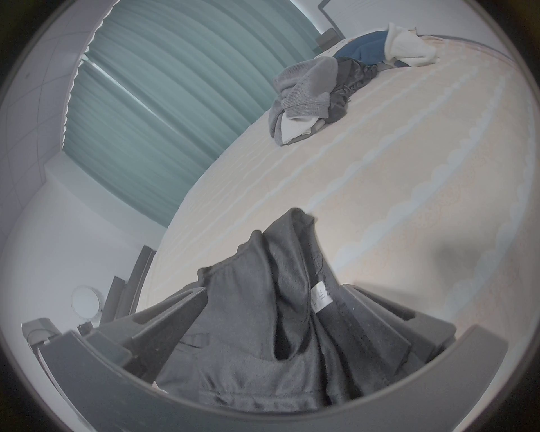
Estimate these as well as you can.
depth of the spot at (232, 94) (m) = 1.101
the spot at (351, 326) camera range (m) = 0.078
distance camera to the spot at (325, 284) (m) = 0.109
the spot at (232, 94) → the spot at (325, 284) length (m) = 1.612
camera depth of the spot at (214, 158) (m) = 1.552
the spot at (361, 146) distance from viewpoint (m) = 0.158
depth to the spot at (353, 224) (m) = 0.120
